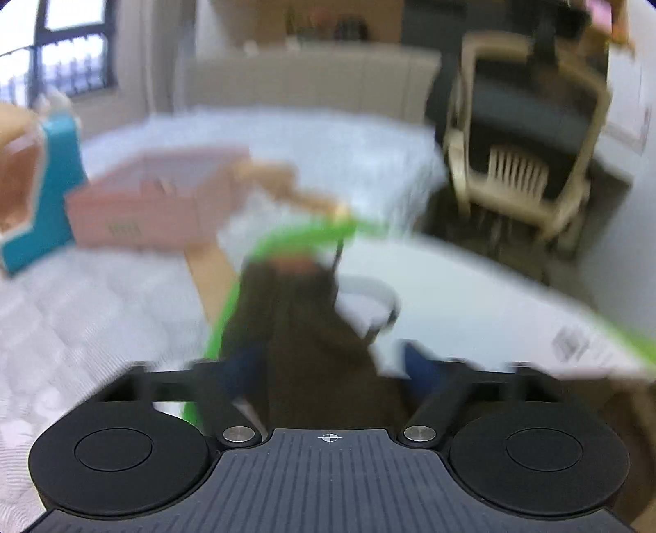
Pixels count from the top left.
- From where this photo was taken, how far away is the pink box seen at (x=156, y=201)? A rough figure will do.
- About 305 millimeters
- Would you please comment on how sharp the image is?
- The scene beyond the gripper is quite blurry.
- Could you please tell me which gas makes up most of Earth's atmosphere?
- Nitrogen
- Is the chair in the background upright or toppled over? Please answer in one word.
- Upright
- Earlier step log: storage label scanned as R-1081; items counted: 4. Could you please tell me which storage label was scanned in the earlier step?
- R-1081
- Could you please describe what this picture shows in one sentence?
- A black gripper is held in front of a dark brown item and a white surface with a green edge, with a pink box on a white quilted bed and a chair in the background.
